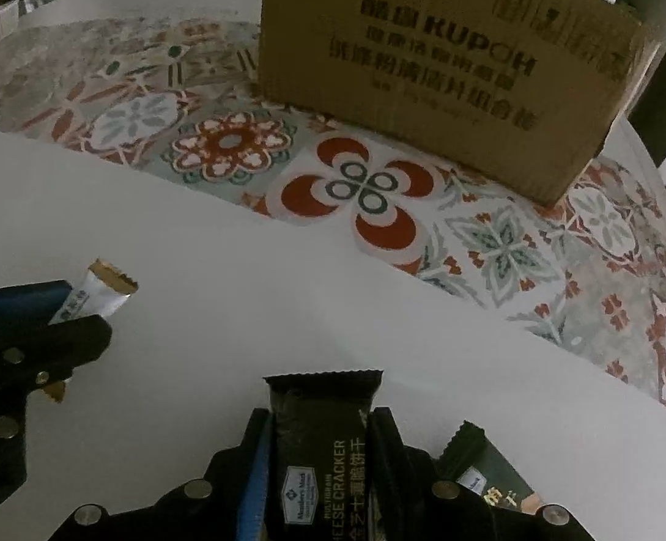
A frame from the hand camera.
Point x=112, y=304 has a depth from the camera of 13.1 centimetres.
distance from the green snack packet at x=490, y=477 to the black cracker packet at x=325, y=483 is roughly 6.1 centimetres
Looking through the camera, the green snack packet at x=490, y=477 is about 11.0 centimetres away.
